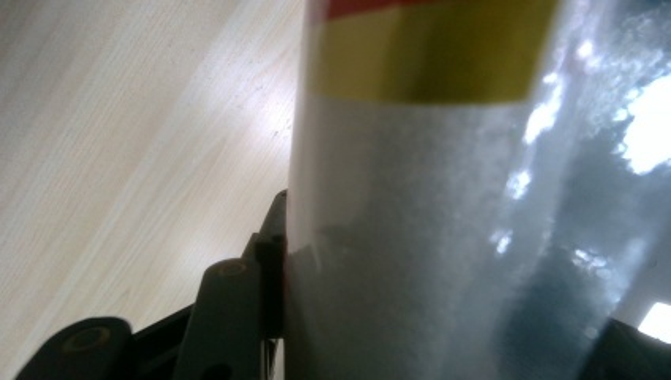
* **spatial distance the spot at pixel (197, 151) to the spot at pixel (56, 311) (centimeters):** 12.4
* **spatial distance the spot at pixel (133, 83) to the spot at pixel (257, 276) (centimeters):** 14.9
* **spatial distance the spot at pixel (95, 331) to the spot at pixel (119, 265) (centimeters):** 18.8
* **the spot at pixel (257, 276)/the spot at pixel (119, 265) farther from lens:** spot at pixel (119, 265)
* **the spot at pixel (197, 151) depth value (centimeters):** 21.3
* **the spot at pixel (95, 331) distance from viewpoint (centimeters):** 5.6
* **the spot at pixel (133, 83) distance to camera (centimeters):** 17.0
